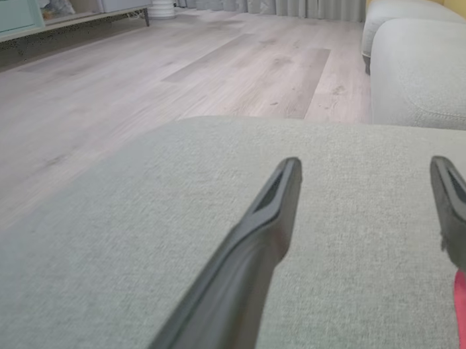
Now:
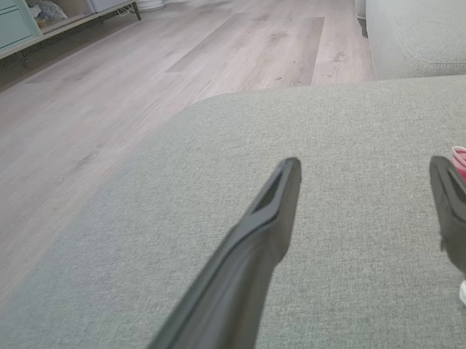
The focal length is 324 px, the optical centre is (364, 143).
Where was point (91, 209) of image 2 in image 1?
[17, 233]
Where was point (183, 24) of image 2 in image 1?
[189, 36]
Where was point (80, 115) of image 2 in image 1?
[63, 112]
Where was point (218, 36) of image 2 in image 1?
[222, 52]
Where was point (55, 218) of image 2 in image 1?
[8, 219]
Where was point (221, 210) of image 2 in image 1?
[162, 263]
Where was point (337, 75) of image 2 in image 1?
[334, 108]
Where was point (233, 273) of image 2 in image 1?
on the gripper
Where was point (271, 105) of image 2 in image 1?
[253, 137]
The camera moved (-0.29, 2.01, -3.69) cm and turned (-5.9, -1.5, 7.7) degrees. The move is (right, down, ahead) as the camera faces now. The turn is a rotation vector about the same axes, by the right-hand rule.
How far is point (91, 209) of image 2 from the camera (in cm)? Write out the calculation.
In image 1: (17, 233)
Lens distortion: too large to triangulate
Depth ≈ 29.1 cm
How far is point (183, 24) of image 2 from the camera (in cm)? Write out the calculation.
In image 1: (189, 36)
Lens distortion: small
Corrected for the turn = (189, 36) rotated by (5.9, 1.5, -7.7) degrees = (178, 24)
Shift in x = 178 - 183 = -5 px, too small to triangulate
Depth ≈ 229.8 cm
